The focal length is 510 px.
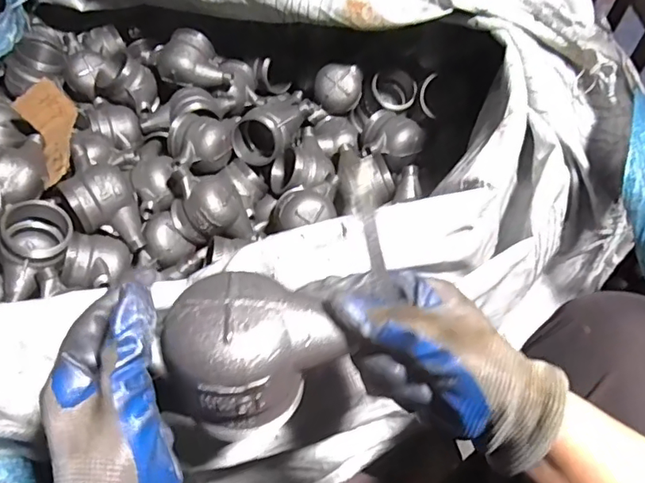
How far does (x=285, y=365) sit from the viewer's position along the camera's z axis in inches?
10.97

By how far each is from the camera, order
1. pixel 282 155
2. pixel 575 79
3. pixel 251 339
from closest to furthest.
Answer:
pixel 251 339 → pixel 575 79 → pixel 282 155

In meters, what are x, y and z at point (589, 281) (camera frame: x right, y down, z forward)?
(0.363, 0.055, 0.705)

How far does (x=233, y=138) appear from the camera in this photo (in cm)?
78.5

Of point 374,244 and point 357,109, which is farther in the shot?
point 357,109

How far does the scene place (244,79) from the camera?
0.904 meters

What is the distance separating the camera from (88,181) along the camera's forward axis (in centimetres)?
64.0

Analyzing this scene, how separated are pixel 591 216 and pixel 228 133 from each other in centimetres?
53.8

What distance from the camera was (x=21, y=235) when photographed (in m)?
0.651

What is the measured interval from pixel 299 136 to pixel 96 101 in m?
0.356

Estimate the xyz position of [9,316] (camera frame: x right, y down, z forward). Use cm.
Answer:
(-26.5, 6.4, 42.3)

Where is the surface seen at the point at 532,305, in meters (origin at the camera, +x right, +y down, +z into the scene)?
(0.315, 0.097, 0.772)

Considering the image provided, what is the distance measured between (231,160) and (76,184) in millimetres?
240

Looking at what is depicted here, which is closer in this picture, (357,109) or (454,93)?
(454,93)

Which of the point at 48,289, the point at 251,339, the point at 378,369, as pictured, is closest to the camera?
the point at 251,339

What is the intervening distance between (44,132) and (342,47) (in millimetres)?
515

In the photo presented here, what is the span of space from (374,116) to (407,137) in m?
0.076

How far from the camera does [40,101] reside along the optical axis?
69.8cm

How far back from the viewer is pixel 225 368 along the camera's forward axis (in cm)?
26.2

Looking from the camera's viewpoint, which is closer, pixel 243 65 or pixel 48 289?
pixel 48 289

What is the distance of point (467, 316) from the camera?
0.292 metres

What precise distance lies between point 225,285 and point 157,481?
108mm

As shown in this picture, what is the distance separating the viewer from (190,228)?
2.324 ft
